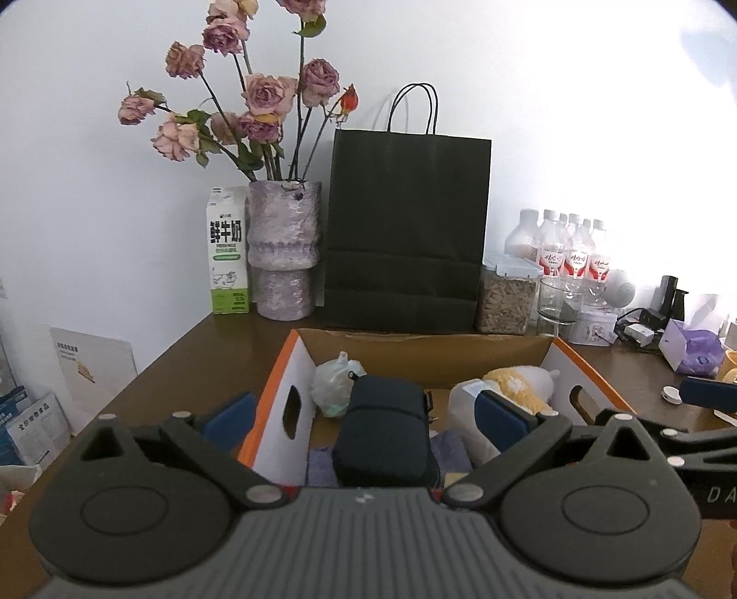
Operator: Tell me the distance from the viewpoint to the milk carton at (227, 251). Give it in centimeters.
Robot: It's 57.3 cm away.
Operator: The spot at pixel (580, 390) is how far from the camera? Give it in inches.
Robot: 12.9 in from the camera.
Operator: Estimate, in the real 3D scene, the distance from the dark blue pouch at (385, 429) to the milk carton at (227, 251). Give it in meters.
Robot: Just about 0.458 m.
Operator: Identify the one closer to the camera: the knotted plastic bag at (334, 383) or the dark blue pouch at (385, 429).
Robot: Should be the dark blue pouch.
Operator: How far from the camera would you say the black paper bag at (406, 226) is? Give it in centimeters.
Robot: I'd estimate 52.5 cm.
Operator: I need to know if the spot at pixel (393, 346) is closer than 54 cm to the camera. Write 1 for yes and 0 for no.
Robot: 1
